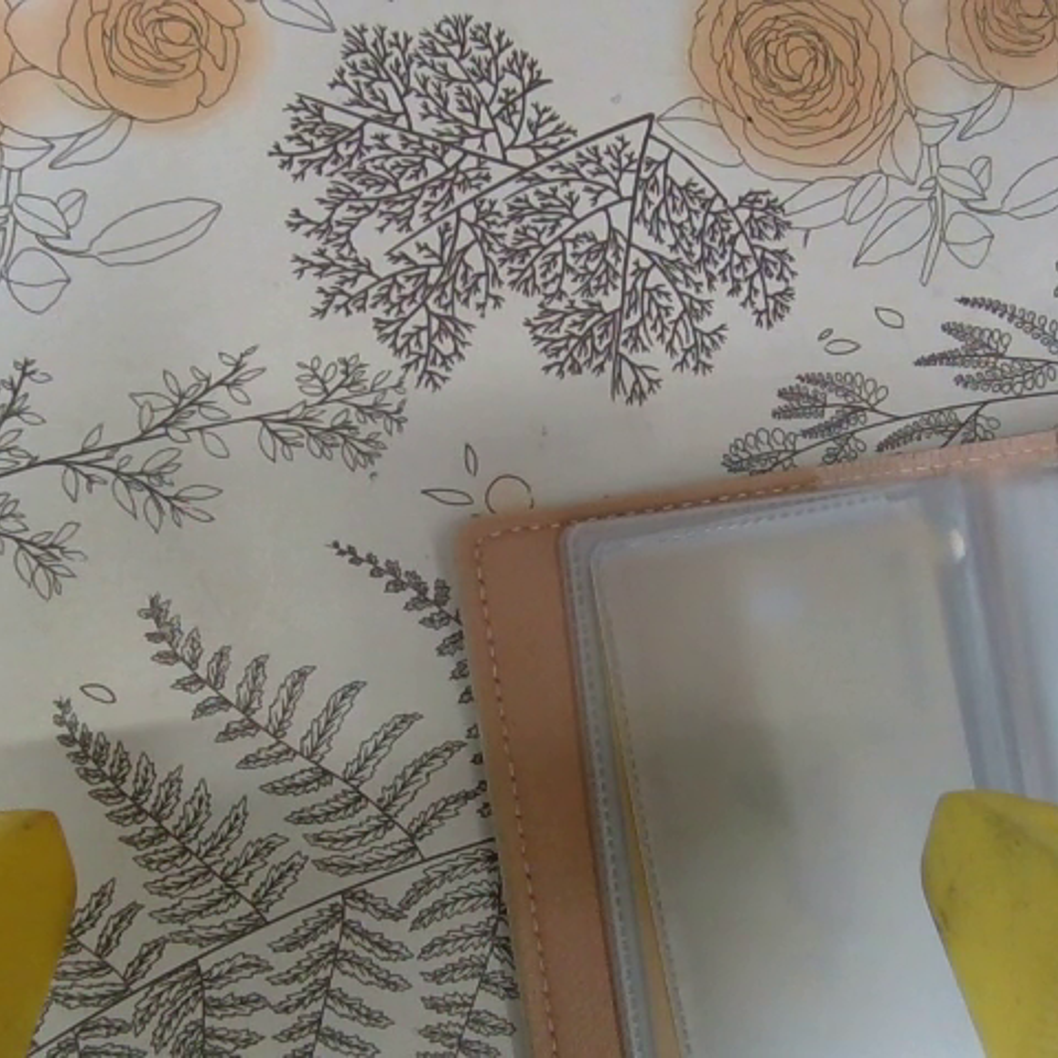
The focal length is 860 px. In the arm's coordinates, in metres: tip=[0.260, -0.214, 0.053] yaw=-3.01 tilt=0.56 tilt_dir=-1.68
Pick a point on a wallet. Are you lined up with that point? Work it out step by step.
Wallet: pixel (739, 682)
Spot straight below the gripper: (456, 776)
Gap right in the picture ≈ 0.042 m
Gap up in the picture ≈ 0.015 m
Picture right, in the arm's axes = (cos(yaw), sin(yaw)) = (cos(-3.01), sin(-3.01)) = (-0.991, -0.131)
Picture up, in the arm's axes = (-sin(yaw), cos(yaw)) = (0.131, -0.991)
Move = gap right × picture right + gap up × picture up = 0.042 × (-0.991, -0.131) + 0.015 × (0.131, -0.991) = (-0.040, -0.020) m
Goal = tip + move = (0.260, -0.214) + (-0.040, -0.020) = (0.220, -0.234) m
Distance to move = √((-0.040)² + (-0.020)²) = 0.045 m
Lined up (within 0.02 m)? 0.045 ≥ 0.02, so no
